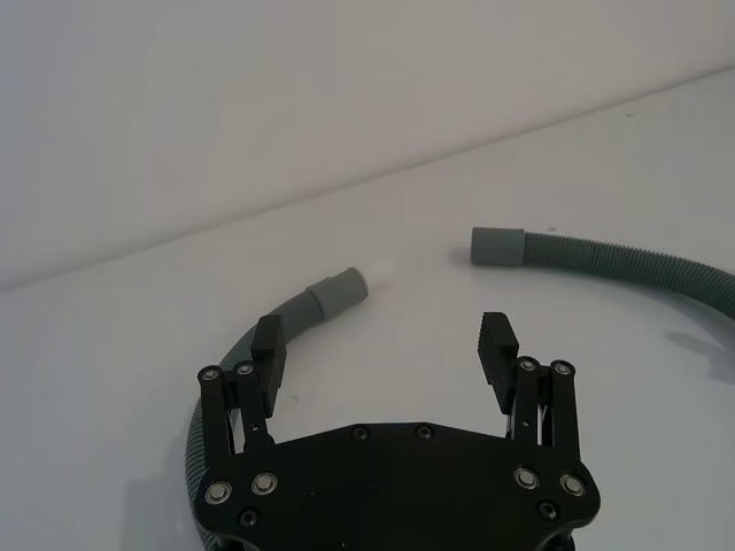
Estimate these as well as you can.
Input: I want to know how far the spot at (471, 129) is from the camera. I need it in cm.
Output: about 46.5 cm
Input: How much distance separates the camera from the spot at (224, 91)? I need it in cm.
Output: about 34.1 cm
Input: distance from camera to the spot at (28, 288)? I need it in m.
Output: about 0.348 m
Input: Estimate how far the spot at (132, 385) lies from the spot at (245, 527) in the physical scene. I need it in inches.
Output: about 8.6 in
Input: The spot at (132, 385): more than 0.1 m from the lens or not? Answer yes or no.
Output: yes
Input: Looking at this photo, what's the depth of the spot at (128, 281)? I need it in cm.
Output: about 35.0 cm
